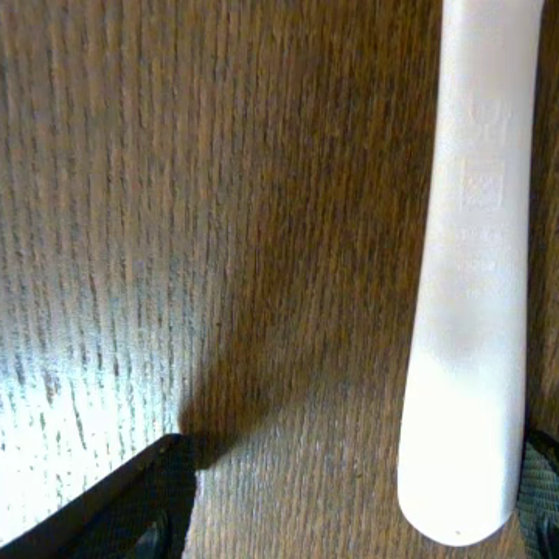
Input: You're trying to reach the white plastic utensil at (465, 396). Move left or right?
Output: right
